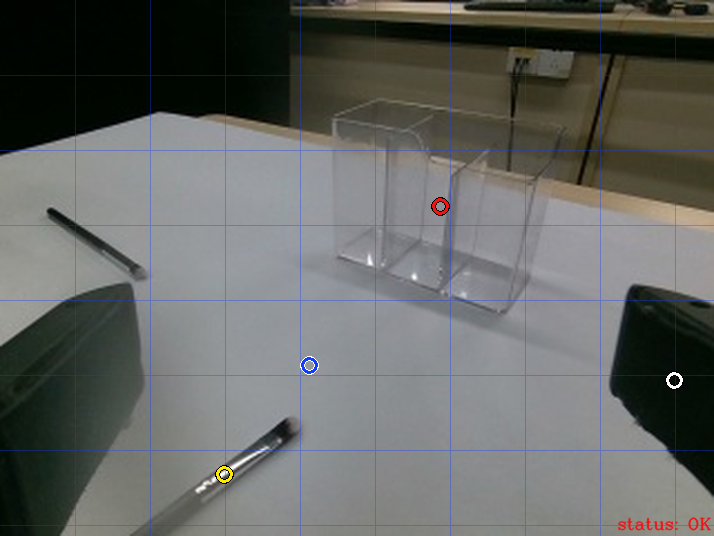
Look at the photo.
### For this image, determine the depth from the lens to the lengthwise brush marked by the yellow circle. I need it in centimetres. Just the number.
19.6

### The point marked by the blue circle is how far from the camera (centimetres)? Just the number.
25.5

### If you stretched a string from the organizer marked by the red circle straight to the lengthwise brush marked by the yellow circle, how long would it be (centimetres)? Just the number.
18.1

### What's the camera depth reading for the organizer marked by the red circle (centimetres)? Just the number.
28.4

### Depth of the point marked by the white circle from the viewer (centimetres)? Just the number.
7.3

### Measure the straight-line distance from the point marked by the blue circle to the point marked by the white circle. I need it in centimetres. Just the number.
19.9

